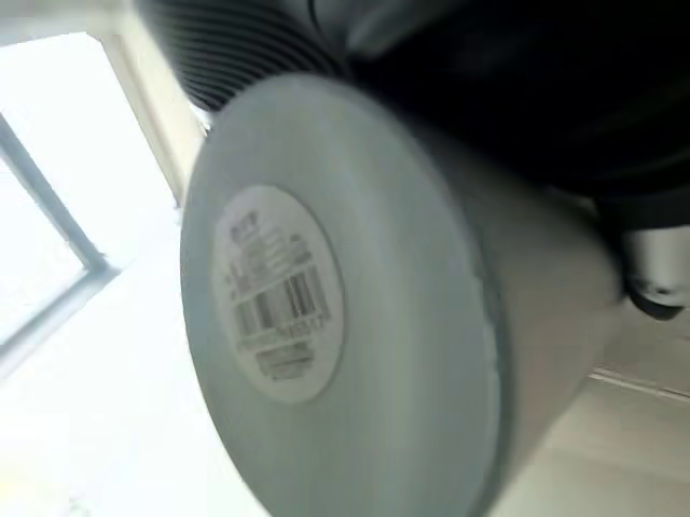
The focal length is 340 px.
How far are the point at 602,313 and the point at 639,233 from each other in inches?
0.72

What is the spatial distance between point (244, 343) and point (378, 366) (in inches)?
1.47

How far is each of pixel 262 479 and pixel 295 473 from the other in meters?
0.01

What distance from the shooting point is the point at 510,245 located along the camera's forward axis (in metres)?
0.05

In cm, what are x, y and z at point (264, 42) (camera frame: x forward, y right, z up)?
(6.1, -1.5, 4.2)

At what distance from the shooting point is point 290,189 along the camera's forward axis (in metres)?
0.06

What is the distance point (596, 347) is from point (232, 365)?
8.3 centimetres

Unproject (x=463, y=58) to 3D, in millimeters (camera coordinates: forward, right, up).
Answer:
(52, 17, 34)

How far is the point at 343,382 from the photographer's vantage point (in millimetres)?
63

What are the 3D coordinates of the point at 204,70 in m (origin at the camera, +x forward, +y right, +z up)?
(0.068, -0.029, 0.041)

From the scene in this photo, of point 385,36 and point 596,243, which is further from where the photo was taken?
point 596,243

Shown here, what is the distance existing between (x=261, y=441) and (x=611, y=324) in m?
0.09

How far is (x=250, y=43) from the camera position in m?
0.06

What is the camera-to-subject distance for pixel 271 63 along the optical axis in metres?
0.06

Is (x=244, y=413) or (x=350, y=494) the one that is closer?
(x=350, y=494)

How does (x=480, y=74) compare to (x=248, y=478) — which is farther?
(x=248, y=478)

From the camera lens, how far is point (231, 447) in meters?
0.09

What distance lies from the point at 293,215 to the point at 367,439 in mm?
43

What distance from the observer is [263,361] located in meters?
0.08

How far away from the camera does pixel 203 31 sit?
0.06 m

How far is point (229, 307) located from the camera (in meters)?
0.08
